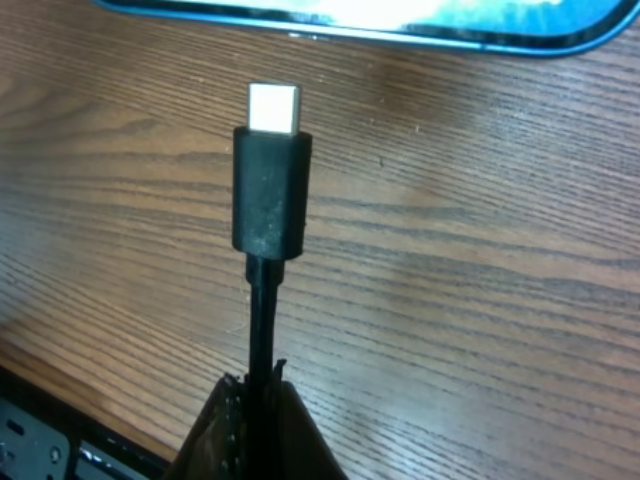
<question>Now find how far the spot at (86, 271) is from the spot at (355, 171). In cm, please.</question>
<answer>about 18.7cm</answer>
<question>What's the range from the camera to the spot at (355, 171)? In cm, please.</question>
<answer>about 23.7cm</answer>
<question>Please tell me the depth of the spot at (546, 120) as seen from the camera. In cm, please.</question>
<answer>about 21.4cm</answer>
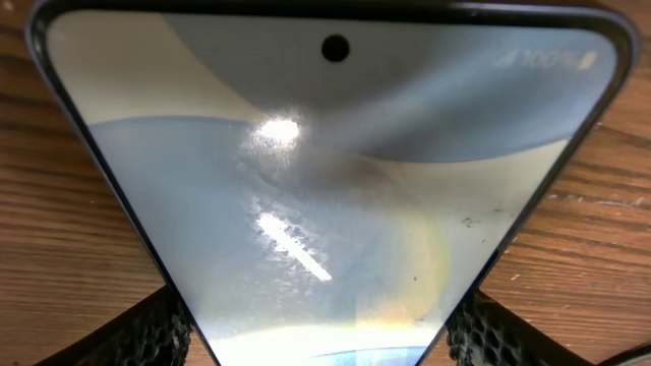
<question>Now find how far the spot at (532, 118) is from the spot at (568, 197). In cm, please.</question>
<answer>about 3.1cm</answer>
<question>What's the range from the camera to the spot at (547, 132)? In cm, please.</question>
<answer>about 5.8cm</answer>
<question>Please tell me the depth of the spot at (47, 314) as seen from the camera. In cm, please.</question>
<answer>about 10.5cm</answer>
